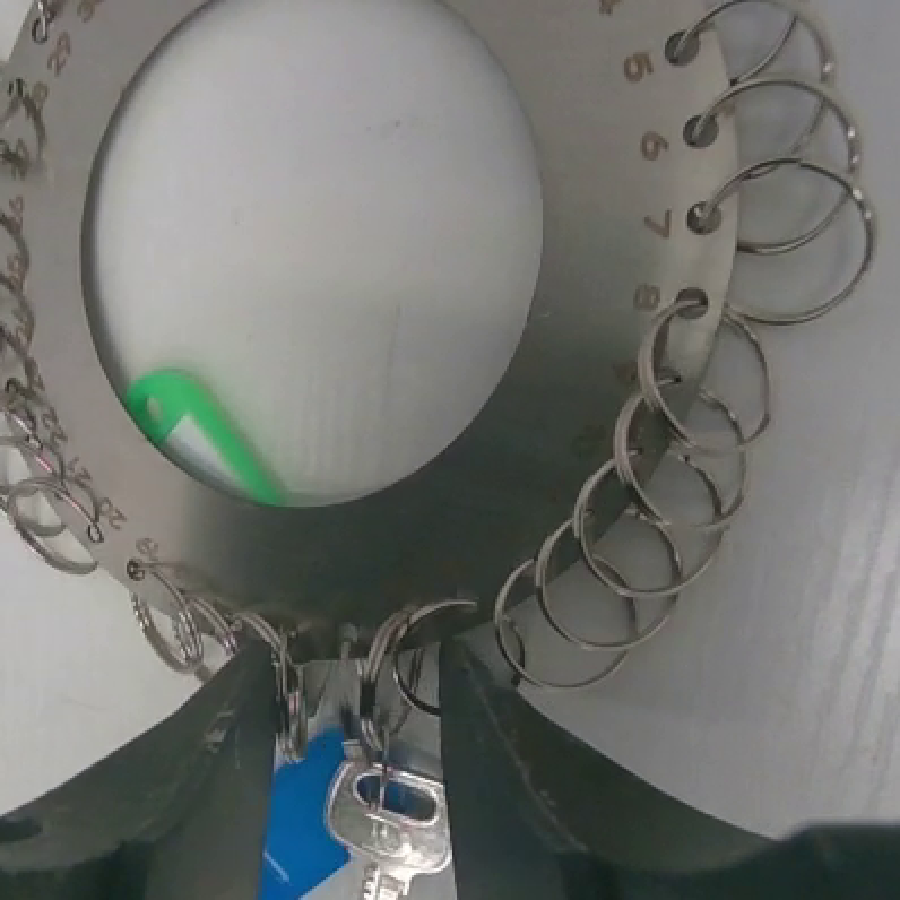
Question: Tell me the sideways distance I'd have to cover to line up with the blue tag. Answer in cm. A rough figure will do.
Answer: left 1 cm

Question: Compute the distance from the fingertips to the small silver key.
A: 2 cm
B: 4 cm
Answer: B

